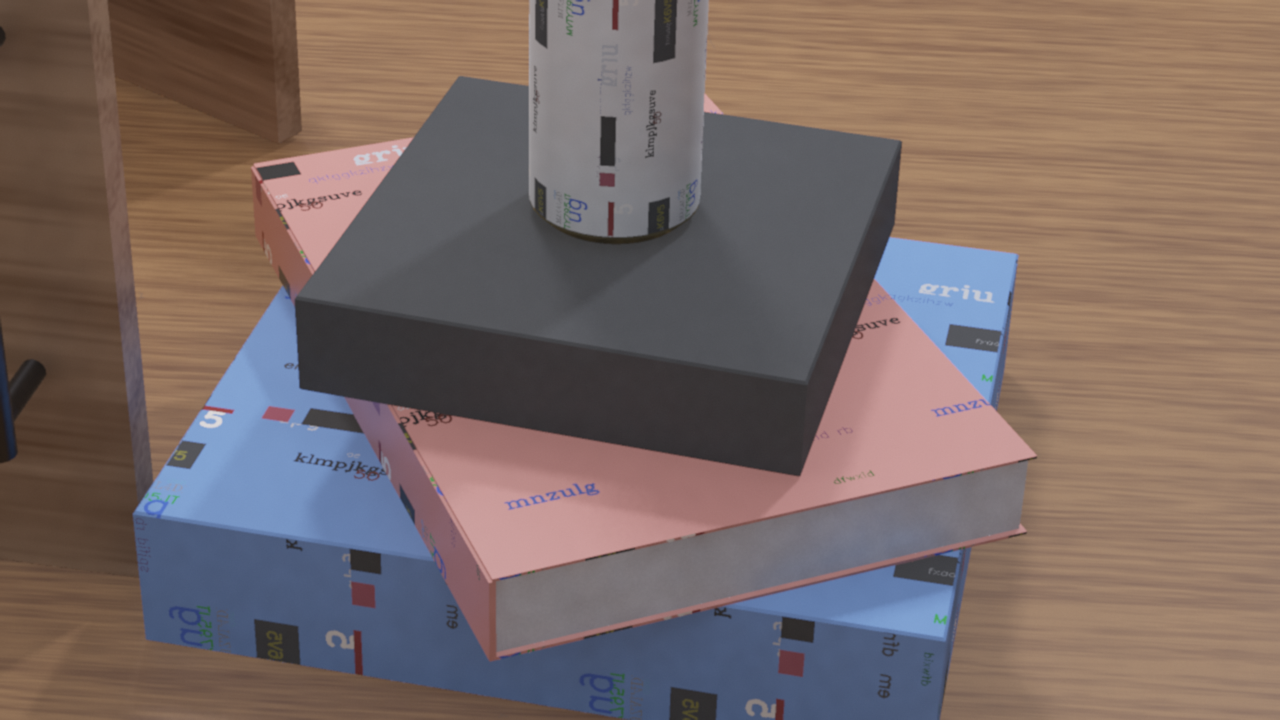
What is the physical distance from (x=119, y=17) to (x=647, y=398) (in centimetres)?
44.0

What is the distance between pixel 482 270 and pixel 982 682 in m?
0.198

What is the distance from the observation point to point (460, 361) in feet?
2.446

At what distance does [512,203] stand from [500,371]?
76 mm

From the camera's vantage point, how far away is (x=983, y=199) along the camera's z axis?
103.6 cm

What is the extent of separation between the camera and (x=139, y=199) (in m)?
1.018

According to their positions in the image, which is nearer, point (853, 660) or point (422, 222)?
point (853, 660)

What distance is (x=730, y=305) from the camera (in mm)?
751

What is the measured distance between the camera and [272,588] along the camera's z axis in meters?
0.766

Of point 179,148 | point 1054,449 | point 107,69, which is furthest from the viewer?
point 179,148

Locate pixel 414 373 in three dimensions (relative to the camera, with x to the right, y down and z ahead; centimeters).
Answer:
(-6.6, 0.4, 75.2)

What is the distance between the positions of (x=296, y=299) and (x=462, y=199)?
75 millimetres

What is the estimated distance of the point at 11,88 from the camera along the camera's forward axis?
721mm

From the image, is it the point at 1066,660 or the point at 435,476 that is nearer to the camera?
the point at 435,476

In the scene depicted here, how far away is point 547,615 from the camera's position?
71.0cm

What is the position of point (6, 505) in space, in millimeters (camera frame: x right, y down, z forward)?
(-199, 46, 804)

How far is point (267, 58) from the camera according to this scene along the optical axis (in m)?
1.035
